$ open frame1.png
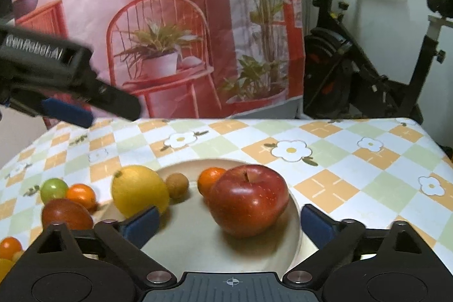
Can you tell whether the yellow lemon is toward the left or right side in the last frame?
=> left
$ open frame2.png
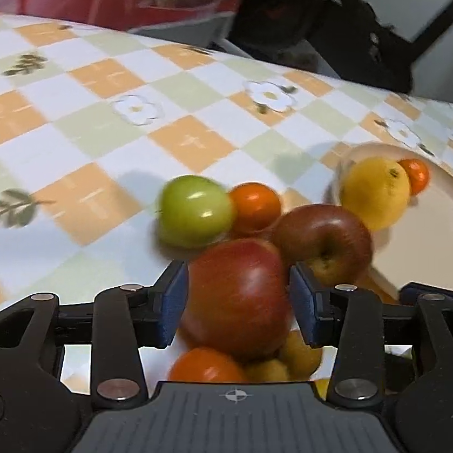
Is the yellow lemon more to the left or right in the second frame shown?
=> right
